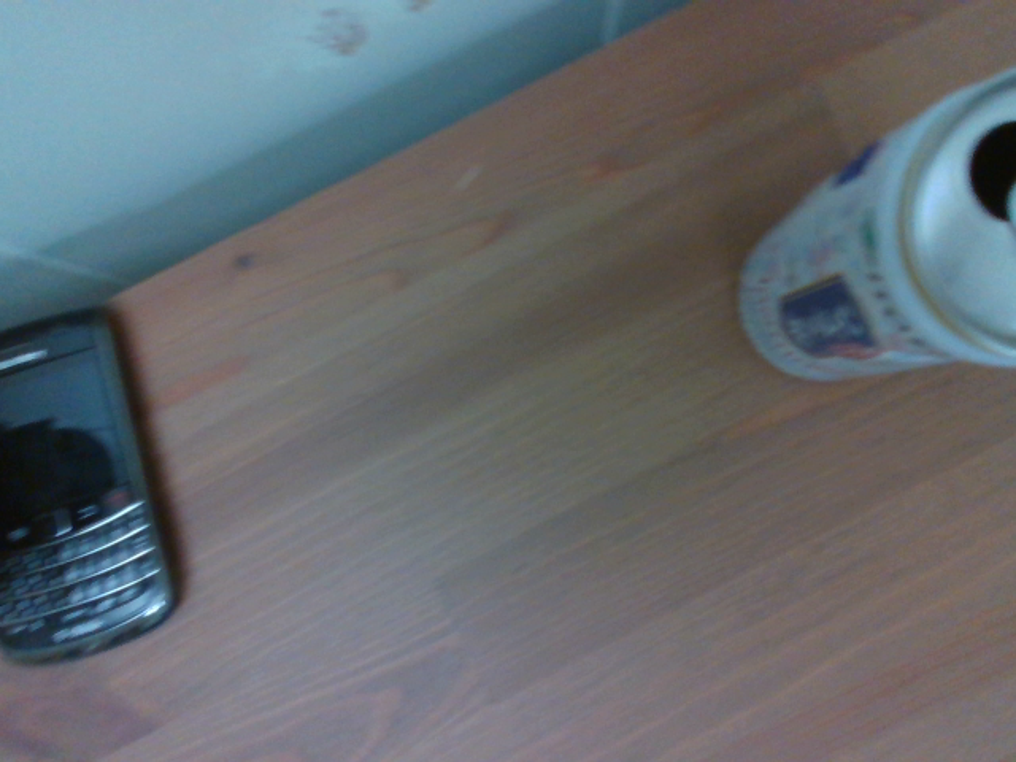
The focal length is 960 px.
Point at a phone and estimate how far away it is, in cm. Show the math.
Position in the image: (72, 484)
Edges: (87, 313), (87, 654)
Span in pixels = 654 - 313 = 341 px
Real span ≈ 12.3 cm
Depth = focal length · real span / span in pixels = 960 · 12.3 / 341 = 34.6 cm
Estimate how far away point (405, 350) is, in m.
0.36
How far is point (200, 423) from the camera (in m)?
0.35
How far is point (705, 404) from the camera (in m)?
0.35
